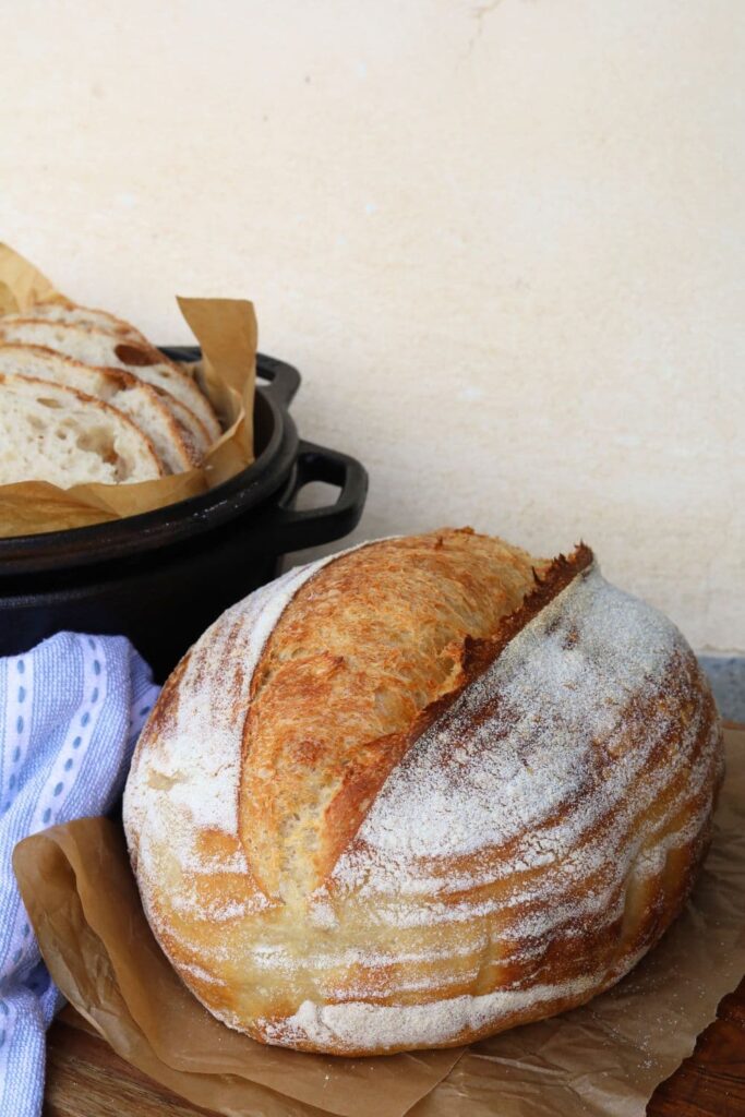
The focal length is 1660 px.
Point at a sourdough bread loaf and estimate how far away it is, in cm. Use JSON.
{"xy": [423, 793], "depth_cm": 59.9}
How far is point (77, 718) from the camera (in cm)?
70.2
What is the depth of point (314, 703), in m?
0.626
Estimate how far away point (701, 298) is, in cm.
87.8
